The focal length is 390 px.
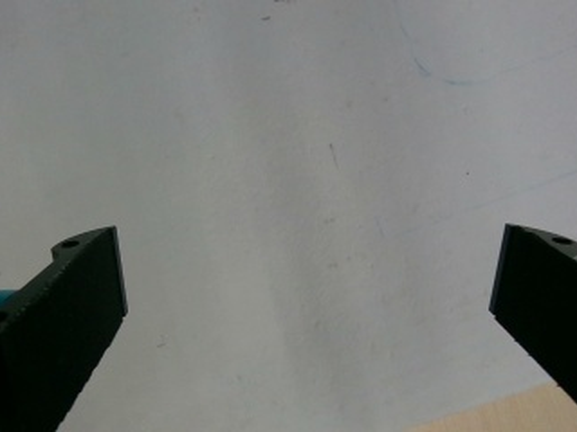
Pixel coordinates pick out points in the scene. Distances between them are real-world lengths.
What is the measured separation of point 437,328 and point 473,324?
23 mm

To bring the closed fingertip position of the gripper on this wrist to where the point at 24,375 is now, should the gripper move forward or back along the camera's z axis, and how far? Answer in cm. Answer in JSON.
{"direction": "back", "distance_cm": 5.4}

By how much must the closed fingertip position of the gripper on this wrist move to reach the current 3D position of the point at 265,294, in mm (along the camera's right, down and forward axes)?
(-16, 41, 126)

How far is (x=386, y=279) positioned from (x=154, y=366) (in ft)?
0.500

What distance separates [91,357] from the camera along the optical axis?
8.0 centimetres

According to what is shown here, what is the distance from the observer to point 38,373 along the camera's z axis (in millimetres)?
62

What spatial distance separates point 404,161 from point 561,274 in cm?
16.6

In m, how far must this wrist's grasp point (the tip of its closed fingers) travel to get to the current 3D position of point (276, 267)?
0.128

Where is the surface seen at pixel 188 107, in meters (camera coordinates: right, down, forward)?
(-0.060, -0.065, 0.230)

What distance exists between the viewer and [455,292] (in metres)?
0.246

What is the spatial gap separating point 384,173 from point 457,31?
0.310 ft

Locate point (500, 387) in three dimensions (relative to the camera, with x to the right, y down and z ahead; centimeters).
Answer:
(13.2, 10.7, 25.1)

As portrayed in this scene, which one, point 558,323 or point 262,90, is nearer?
point 558,323

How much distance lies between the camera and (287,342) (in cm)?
24.1

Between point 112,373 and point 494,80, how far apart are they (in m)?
0.293

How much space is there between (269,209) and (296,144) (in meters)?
0.042

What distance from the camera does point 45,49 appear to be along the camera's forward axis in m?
0.222

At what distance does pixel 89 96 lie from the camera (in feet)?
0.740

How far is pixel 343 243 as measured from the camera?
0.240 m

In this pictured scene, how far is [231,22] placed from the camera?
22.9 cm

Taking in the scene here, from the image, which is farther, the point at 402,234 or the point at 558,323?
the point at 402,234

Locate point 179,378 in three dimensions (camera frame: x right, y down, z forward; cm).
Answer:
(-6.8, 10.1, 23.8)

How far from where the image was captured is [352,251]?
241mm

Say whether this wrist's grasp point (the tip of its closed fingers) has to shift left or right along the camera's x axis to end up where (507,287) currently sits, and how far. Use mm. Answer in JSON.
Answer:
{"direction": "right", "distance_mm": 51}
